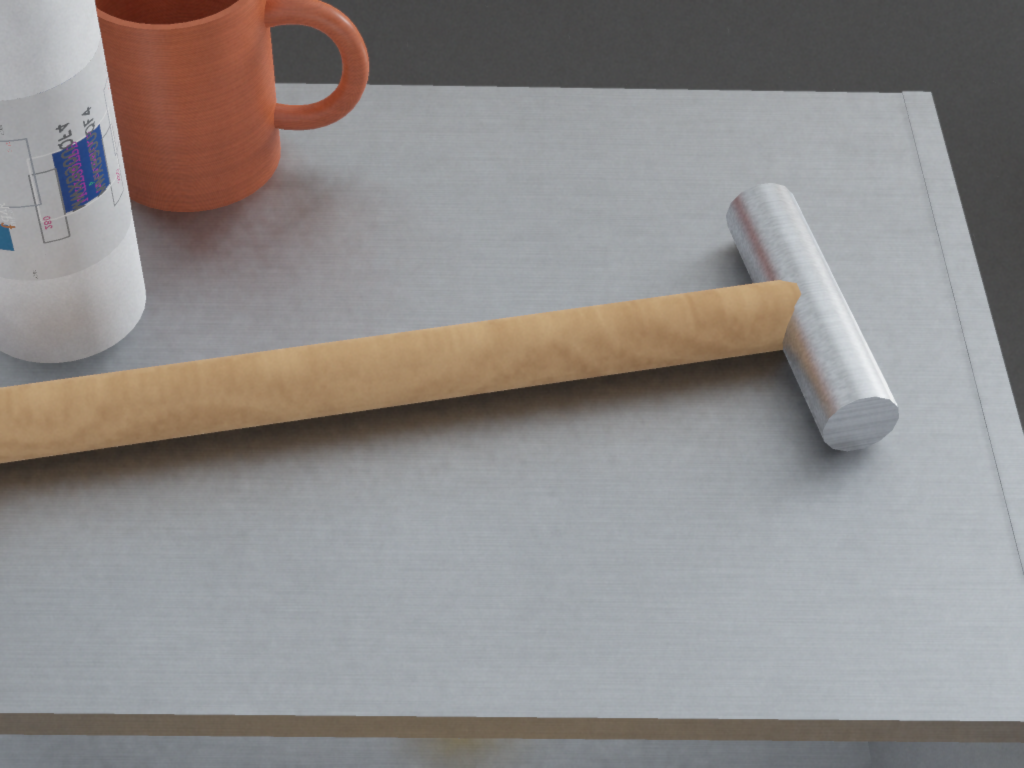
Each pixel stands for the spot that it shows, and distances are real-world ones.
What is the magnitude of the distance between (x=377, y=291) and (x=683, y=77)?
1943 millimetres

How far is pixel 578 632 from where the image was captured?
1.805ft

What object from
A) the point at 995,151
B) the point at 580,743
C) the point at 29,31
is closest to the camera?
the point at 29,31

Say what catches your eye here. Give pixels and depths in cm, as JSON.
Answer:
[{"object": "hammer", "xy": [497, 357], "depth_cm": 60.0}]

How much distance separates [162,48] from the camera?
0.624 meters

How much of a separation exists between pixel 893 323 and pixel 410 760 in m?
0.293

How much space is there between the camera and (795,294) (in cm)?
61.9

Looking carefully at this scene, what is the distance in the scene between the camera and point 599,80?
252.1cm

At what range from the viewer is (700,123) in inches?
28.49

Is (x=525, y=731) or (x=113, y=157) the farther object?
(x=113, y=157)

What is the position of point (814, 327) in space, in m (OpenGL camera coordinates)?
(0.104, 0.019, -0.609)

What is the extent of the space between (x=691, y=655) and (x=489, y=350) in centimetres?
12.6

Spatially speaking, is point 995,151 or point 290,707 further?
point 995,151

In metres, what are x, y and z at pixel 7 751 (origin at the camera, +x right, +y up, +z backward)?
(-0.221, -0.161, -0.776)

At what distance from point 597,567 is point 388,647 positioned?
73 mm

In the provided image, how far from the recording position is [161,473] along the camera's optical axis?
0.590m

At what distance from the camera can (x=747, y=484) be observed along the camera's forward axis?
59.3 centimetres

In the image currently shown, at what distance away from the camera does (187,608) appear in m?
0.553
